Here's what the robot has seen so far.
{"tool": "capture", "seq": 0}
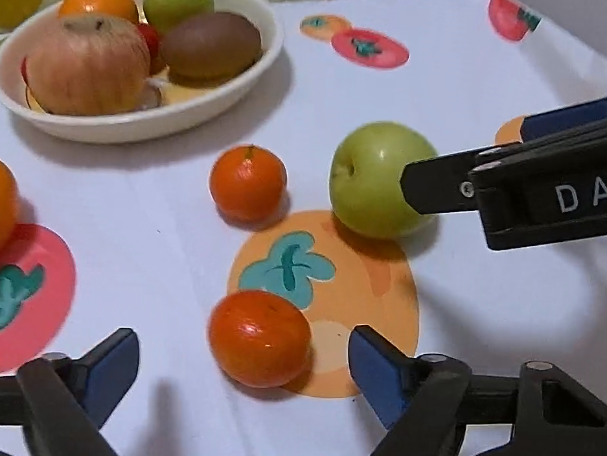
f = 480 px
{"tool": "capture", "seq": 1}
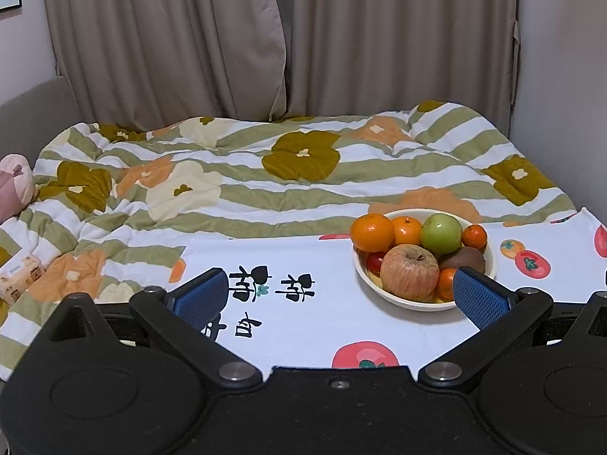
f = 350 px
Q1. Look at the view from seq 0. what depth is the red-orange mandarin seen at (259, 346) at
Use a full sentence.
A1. The z-distance from the camera to the red-orange mandarin seen at (259, 346) is 16.7 cm.

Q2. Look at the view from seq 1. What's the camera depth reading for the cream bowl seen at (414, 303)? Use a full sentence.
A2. From the lens, the cream bowl seen at (414, 303) is about 38.5 cm away.

